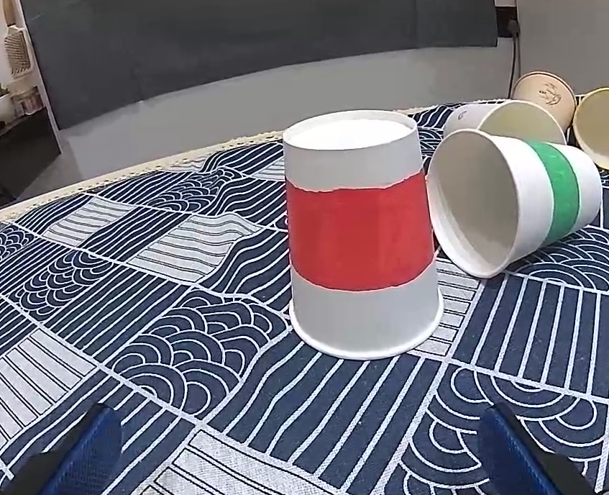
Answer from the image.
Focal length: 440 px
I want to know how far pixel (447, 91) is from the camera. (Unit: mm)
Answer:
1075 millimetres or so.
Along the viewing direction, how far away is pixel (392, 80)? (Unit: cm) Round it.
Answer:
Depth: 104 centimetres.
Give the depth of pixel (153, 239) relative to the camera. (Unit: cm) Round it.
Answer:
Looks like 31 centimetres.
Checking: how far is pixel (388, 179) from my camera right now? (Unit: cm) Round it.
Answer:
15 centimetres from the camera.
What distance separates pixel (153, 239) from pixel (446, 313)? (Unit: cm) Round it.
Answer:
Around 21 centimetres, point to point.
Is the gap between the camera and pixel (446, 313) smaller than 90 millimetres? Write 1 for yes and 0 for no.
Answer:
0
